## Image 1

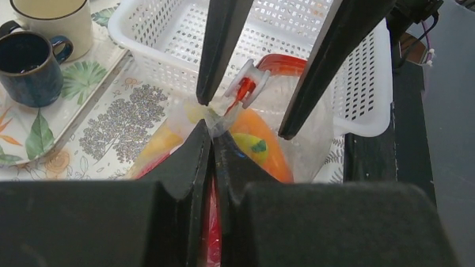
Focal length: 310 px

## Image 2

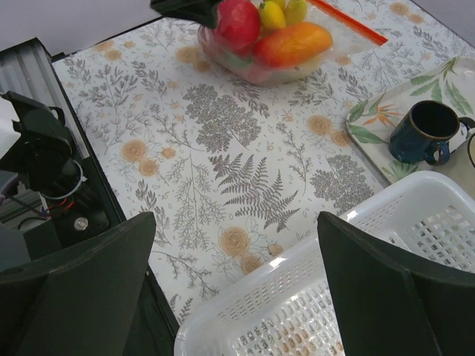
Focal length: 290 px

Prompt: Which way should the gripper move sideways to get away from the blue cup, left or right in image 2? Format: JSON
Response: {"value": "left"}

